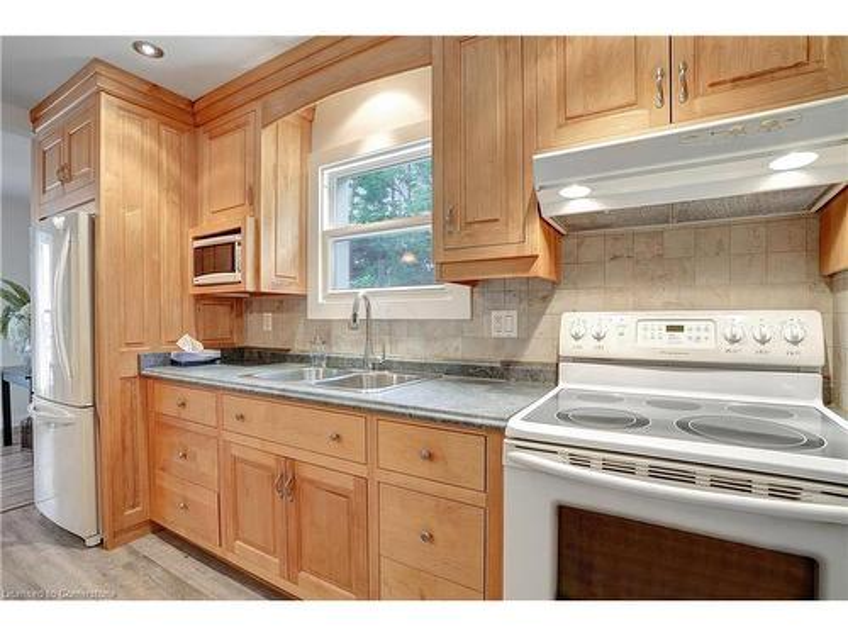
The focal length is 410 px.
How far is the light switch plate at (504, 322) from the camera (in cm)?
173.5
